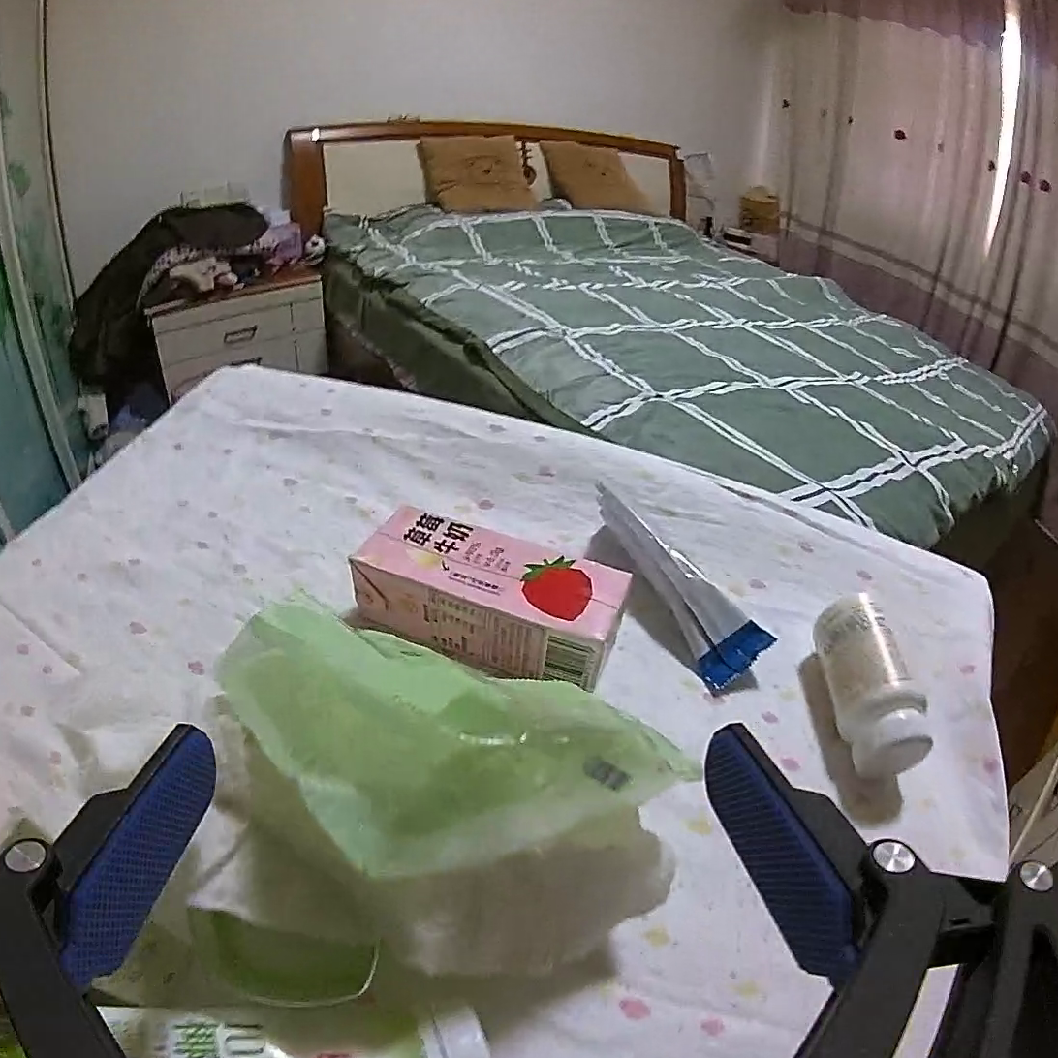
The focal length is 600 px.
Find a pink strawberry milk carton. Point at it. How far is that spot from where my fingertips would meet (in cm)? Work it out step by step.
Where the fingertips would meet: at (464, 729), depth ≈ 12.9 cm
Pink strawberry milk carton: at (494, 601), depth ≈ 25.0 cm
Forward = object depth - fingertip depth = 25.0 - 12.9 = 12.1 cm
Right of the fingertips ≈ 1.4 cm
Down from the fingertips ≈ -2.1 cm
Distance = √(forward² + right² + down²) = √(12.1² + 1.4² + (-2.1)²) = 12.4 cm
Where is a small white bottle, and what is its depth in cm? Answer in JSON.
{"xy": [872, 678], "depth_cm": 21.3}
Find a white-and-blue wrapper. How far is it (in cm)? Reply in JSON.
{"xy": [678, 581], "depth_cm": 27.7}
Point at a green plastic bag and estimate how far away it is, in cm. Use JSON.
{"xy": [426, 756], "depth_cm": 11.4}
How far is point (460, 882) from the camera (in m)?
0.131
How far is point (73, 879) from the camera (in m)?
0.062
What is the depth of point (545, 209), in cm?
201.3
